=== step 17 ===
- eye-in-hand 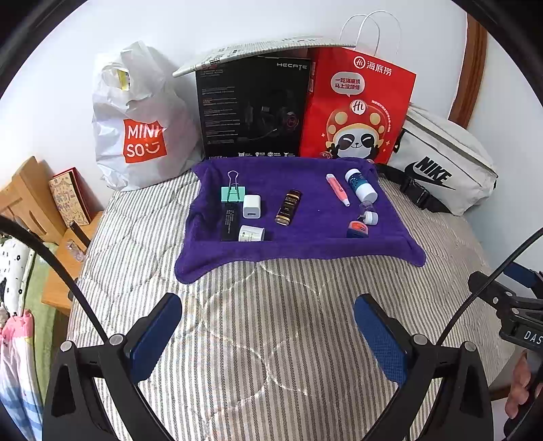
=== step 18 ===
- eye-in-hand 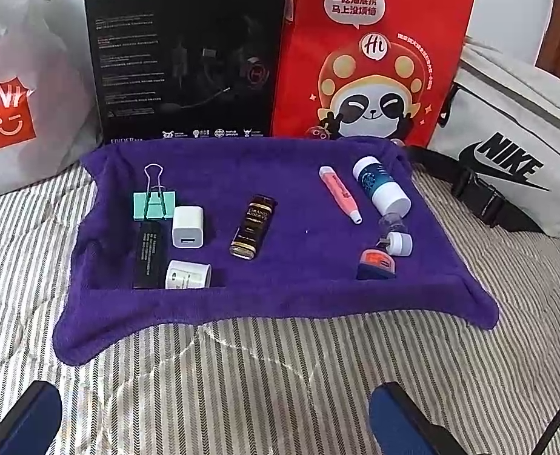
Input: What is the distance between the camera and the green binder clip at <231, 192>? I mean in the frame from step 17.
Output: About 35.1 centimeters.
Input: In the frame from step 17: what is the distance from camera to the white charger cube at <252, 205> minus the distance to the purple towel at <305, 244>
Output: Depth difference is 4.8 centimeters.
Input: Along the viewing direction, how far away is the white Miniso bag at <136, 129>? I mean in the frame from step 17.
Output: 27.3 centimeters, roughly.
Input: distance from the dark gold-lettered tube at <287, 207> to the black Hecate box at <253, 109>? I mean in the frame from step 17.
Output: Best guess: 20.6 centimeters.
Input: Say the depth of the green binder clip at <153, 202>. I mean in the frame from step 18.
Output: The camera is 34.5 centimeters from the green binder clip at <153, 202>.
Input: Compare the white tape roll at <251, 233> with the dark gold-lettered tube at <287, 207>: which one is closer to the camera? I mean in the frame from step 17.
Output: The nearer one is the white tape roll.
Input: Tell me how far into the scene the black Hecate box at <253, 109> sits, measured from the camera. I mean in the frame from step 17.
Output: Its depth is about 34.6 centimeters.
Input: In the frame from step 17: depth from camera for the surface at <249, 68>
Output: 27.9 centimeters from the camera.
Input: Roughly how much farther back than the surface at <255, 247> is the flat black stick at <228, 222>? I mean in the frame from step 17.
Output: About 4.4 centimeters.
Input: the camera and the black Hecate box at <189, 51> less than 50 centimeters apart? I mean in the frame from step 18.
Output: yes
